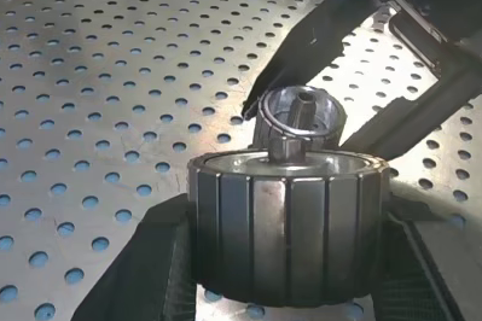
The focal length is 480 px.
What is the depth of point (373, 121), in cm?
18.3
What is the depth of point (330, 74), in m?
0.27
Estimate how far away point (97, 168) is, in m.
0.20
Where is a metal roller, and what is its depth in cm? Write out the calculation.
Pixel: (289, 216)
Opposite edges: (196, 221), (381, 221)
Apparent size = 381 − 196 = 185 px
Physical size ≈ 3.4 cm
Depth = focal length × physical size ÷ apparent size = 480 × 3.4 ÷ 185 = 8.8 cm
